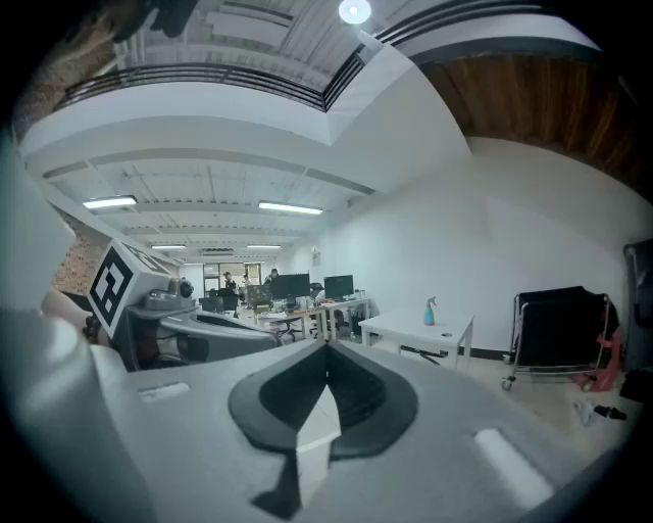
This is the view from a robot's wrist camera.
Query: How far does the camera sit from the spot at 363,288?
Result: 2.963 m.
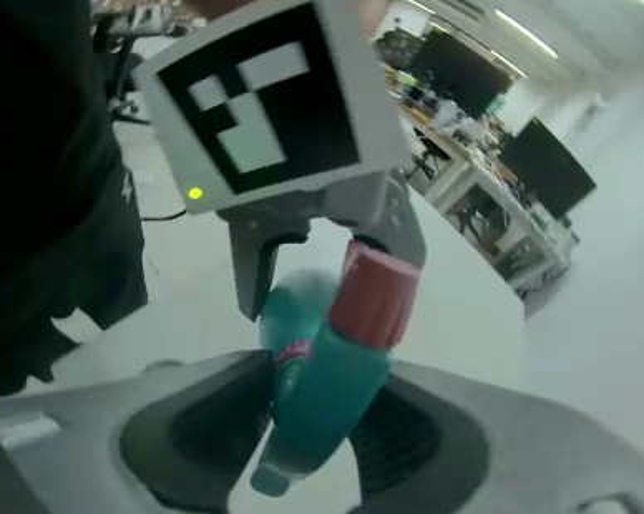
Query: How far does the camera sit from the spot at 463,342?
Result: 0.457 m.
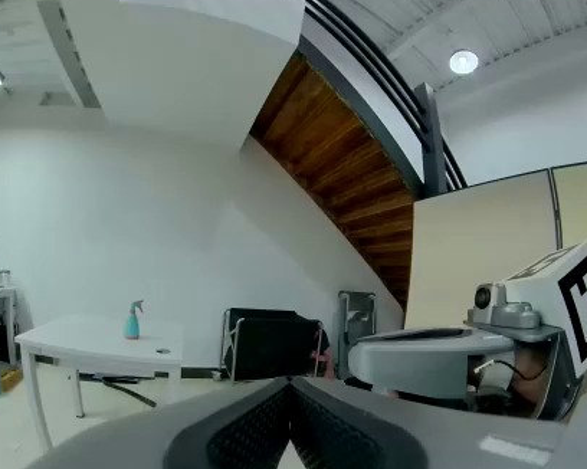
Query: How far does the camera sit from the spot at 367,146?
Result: 1.835 m.
